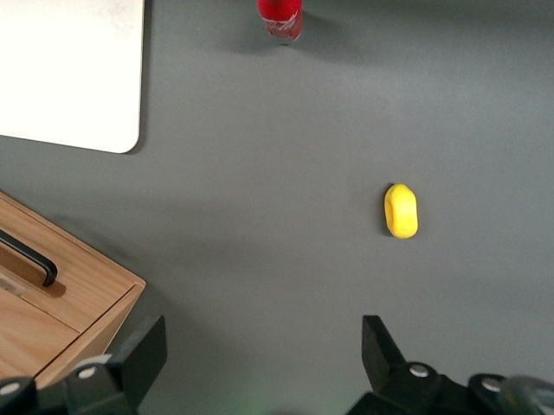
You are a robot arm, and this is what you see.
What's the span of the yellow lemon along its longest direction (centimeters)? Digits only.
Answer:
8.5
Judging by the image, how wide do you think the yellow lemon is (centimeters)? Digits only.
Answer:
4.9
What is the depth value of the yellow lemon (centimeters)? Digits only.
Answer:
49.7
